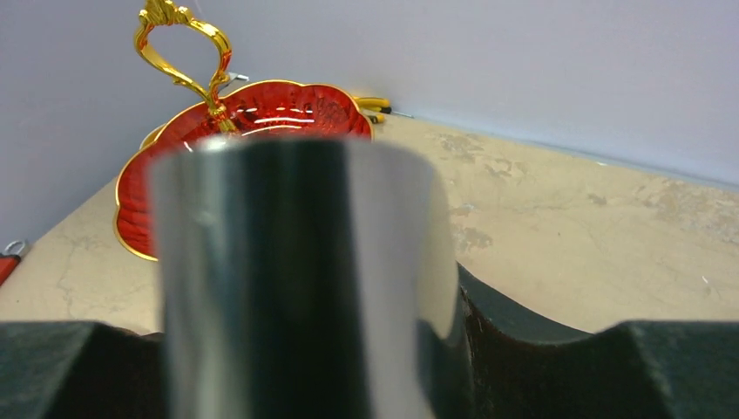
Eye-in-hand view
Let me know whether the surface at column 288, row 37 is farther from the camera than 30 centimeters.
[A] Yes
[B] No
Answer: [A]
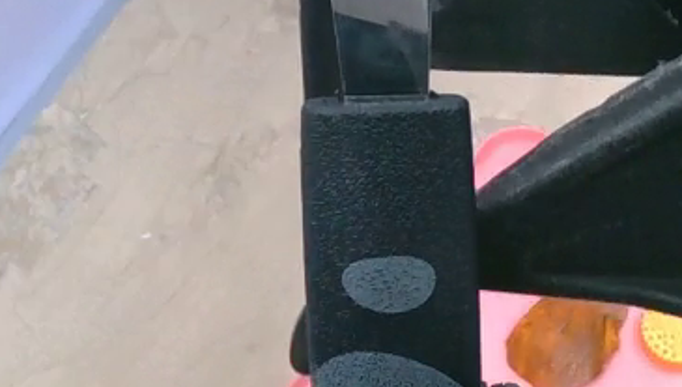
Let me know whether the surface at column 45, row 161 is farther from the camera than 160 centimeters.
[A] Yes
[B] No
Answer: [B]
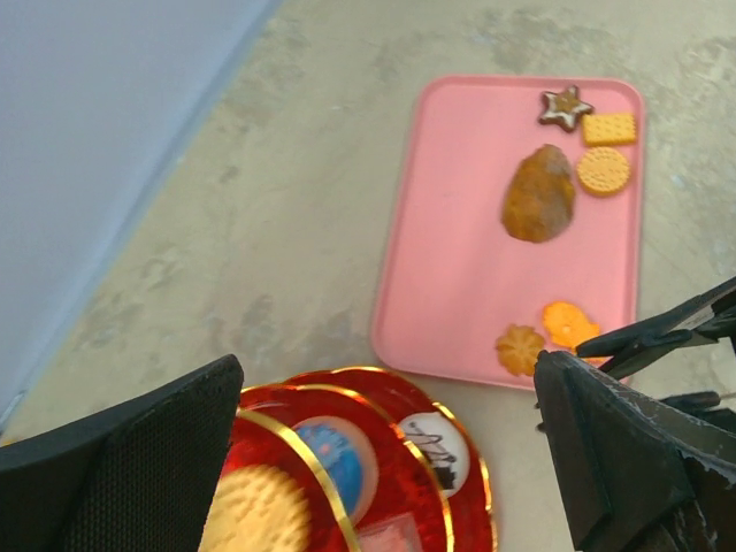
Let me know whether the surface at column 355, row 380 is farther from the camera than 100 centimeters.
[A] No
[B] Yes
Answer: [A]
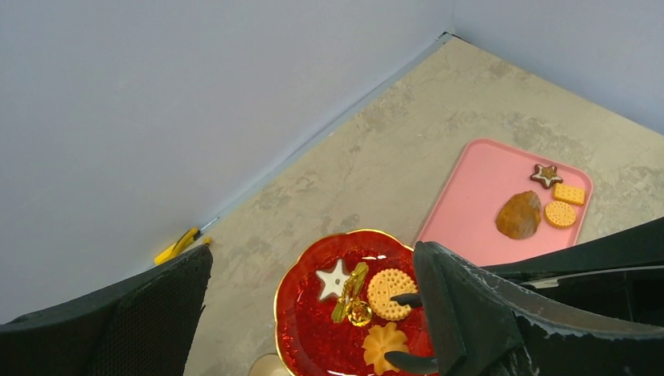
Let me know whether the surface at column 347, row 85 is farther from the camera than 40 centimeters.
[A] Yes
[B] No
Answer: [A]
